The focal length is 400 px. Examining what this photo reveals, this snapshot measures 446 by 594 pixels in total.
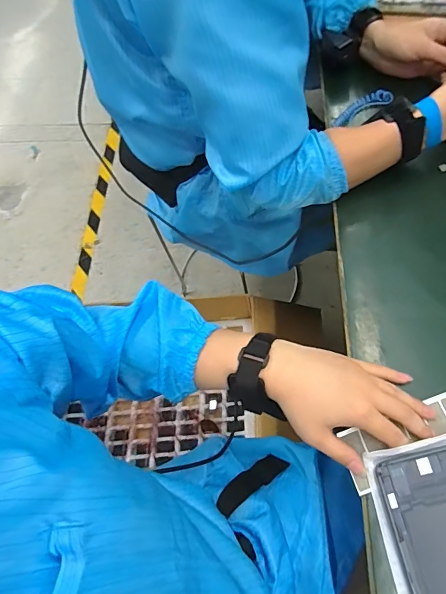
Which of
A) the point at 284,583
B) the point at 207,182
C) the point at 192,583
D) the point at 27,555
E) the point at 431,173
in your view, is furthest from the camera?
the point at 207,182

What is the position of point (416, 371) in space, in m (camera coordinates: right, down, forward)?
(0.202, 0.077, 0.385)

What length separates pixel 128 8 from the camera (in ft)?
1.288

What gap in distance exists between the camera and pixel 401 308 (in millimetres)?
416

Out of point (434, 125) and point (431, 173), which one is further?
point (431, 173)

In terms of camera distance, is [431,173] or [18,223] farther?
[18,223]

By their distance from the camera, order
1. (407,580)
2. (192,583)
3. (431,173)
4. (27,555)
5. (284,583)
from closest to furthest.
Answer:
1. (27,555)
2. (192,583)
3. (407,580)
4. (284,583)
5. (431,173)

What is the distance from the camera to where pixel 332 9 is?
1.868 ft

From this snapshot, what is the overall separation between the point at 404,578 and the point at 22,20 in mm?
2839

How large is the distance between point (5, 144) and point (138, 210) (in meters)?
0.637

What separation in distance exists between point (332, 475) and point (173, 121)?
48.8 centimetres

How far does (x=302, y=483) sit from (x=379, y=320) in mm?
222

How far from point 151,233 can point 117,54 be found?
97.2 cm

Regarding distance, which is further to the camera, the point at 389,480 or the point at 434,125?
the point at 434,125

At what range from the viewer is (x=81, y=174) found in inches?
59.03

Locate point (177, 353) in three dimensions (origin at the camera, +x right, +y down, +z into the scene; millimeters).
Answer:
(-37, 52, 377)

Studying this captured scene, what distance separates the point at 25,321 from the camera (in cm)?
28.7

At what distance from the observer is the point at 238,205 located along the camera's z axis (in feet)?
2.108

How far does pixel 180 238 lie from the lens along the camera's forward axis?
2.596 feet

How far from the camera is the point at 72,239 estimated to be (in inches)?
57.14

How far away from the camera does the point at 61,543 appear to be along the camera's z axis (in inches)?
7.37

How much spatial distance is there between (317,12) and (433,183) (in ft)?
1.109

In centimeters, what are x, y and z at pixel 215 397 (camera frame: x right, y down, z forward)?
(-0.7, 24.4, 98.3)
